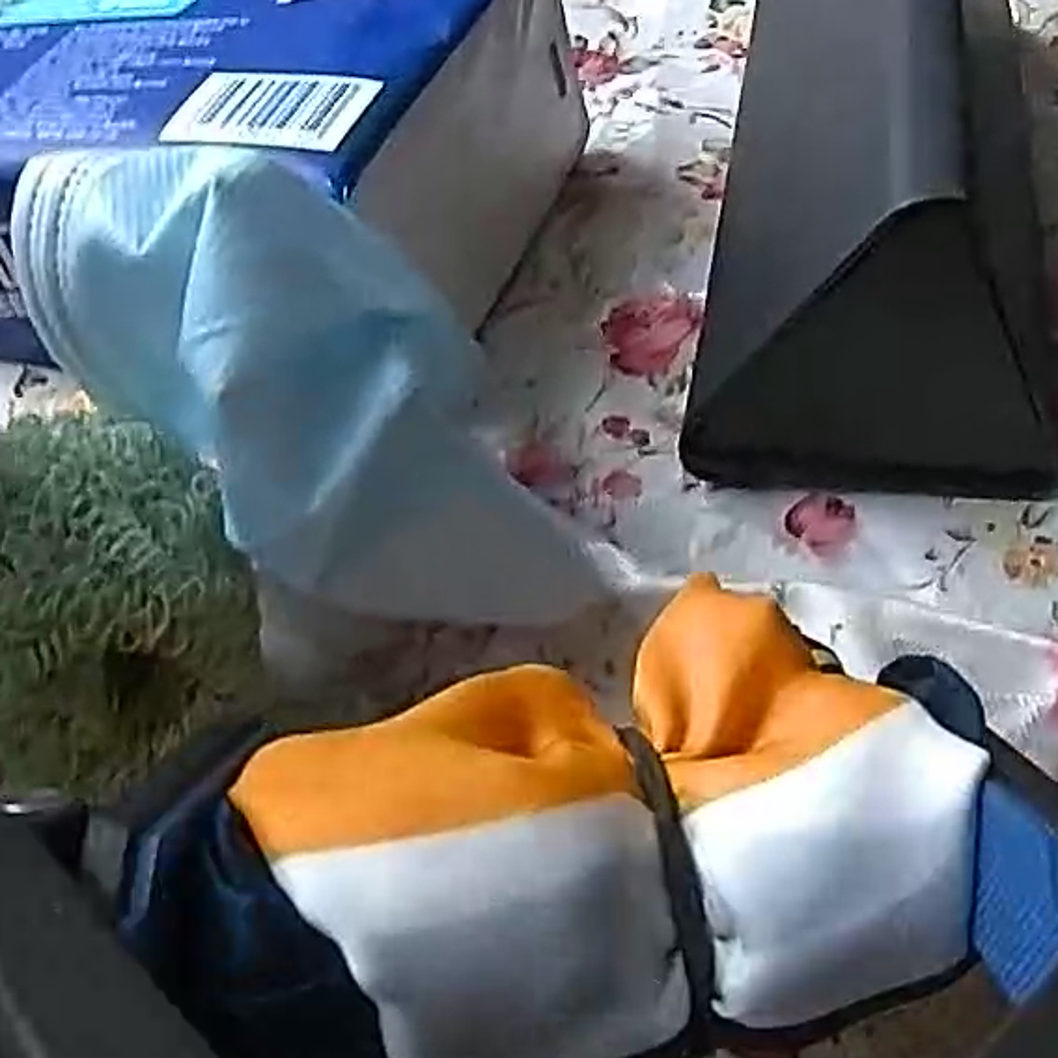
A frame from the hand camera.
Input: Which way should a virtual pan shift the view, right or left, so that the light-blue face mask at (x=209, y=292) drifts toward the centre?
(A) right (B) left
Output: B
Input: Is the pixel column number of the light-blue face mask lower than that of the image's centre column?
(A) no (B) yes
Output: B
